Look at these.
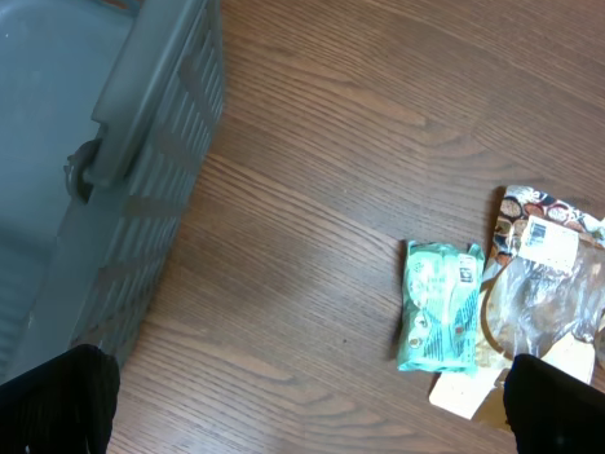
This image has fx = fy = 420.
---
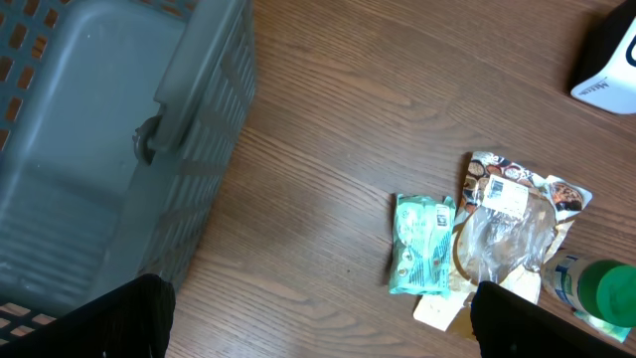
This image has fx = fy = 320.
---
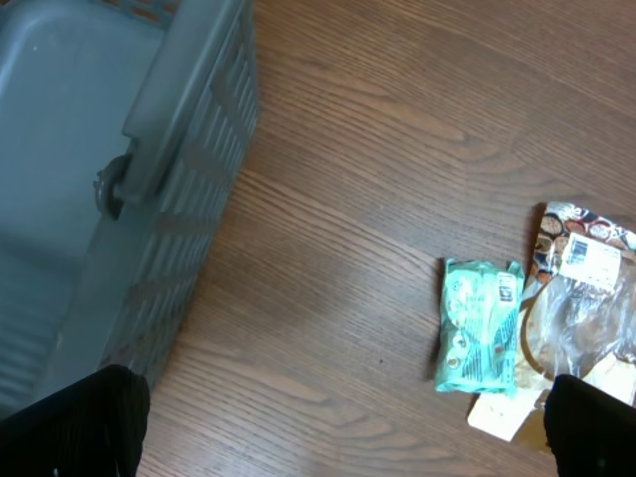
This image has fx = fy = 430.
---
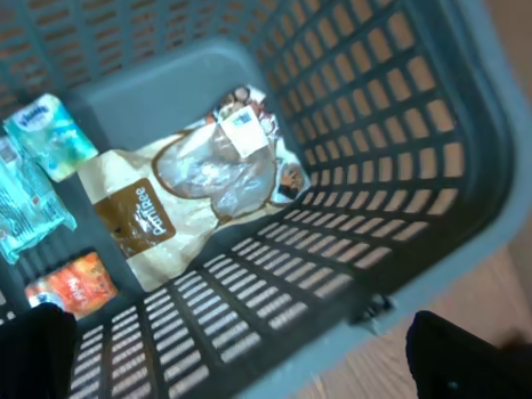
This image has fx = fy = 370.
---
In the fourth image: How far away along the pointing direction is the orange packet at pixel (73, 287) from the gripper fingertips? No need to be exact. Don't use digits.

Twenty-two centimetres.

